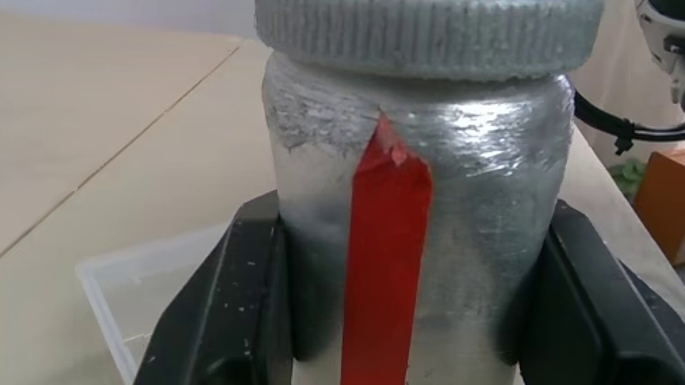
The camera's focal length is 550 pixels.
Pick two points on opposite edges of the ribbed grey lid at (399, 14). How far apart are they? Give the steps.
Real size ≈ 4.1 cm
Opposite edges: (256, 7), (598, 24)
Apparent size = √((598 - 256)² + (24 - 7)²) = 342 px
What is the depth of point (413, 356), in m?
0.07
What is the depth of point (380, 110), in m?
0.06
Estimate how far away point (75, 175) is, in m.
0.35
